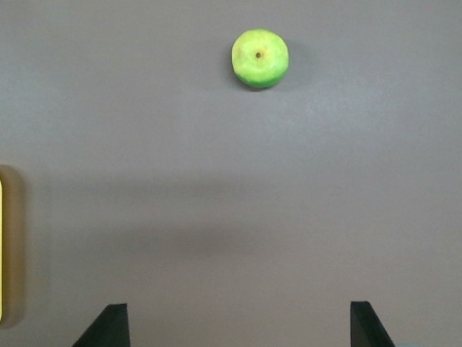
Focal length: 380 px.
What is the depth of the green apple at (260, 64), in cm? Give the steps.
Physical span ≈ 7.7 cm
Edge pixels: (260, 29), (260, 88)
Span in pixels = 88 - 29 = 59 px
Depth = focal length × physical span / span in pixels = 380 × 7.7 / 59 = 49.6 cm
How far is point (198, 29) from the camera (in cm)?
56.5
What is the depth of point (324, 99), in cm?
57.7
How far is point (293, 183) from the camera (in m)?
0.587
